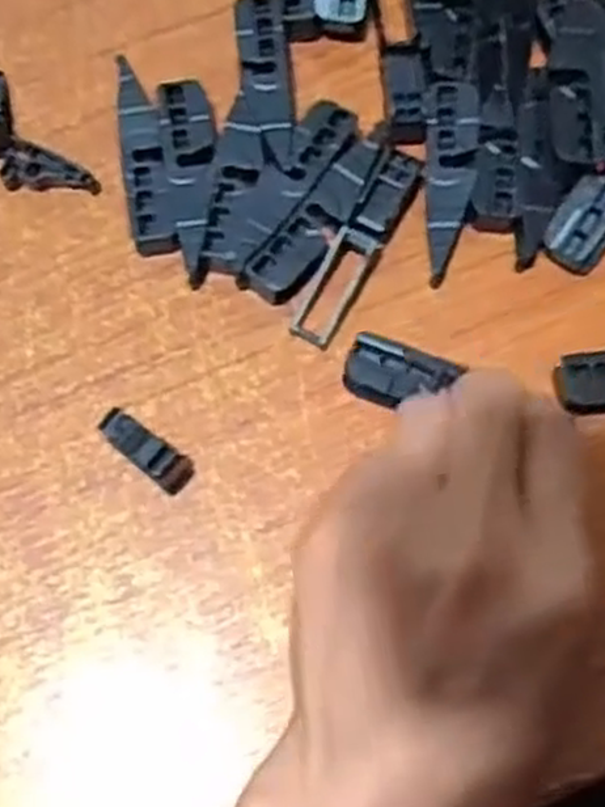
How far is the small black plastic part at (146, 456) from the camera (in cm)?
28.4
